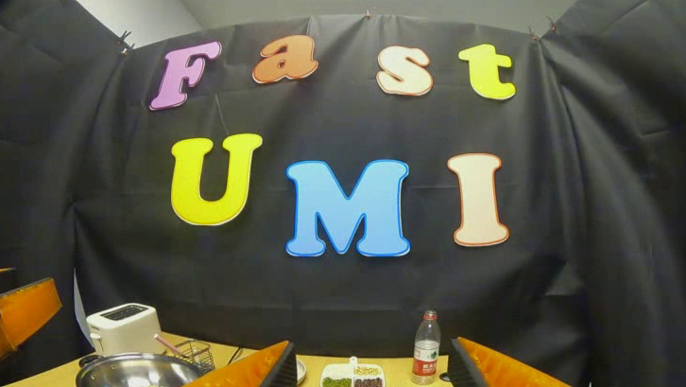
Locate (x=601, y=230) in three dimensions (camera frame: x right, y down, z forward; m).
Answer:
(0.707, 0.096, 0.607)

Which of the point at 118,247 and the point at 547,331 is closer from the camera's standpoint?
the point at 547,331

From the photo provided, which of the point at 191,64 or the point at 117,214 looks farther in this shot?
the point at 191,64

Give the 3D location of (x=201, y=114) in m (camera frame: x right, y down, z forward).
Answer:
(-0.501, -0.321, 0.964)

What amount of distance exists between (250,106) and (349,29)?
49.5 cm

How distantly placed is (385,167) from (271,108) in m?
0.442

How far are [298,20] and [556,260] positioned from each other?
4.467ft

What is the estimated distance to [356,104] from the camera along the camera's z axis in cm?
93.1

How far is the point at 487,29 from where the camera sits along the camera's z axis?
95.9 cm

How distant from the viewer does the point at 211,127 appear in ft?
3.143

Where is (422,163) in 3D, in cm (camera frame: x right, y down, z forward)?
(23.4, -10.4, 87.0)

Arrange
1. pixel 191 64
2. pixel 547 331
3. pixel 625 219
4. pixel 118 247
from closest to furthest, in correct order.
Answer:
pixel 625 219 < pixel 547 331 < pixel 118 247 < pixel 191 64

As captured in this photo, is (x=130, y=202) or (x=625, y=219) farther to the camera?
(x=130, y=202)

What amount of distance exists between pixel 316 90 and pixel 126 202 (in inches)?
31.10

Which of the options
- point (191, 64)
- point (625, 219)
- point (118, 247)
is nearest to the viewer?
point (625, 219)

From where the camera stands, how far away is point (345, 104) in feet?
3.070

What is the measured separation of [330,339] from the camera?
80.6 cm

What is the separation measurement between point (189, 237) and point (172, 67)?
748 millimetres

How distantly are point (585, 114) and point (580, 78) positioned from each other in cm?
14.8

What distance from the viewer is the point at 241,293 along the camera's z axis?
85.7cm

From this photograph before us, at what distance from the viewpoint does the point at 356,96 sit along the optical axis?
0.938m

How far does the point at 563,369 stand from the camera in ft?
1.966

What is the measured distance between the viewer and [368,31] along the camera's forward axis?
99.8cm
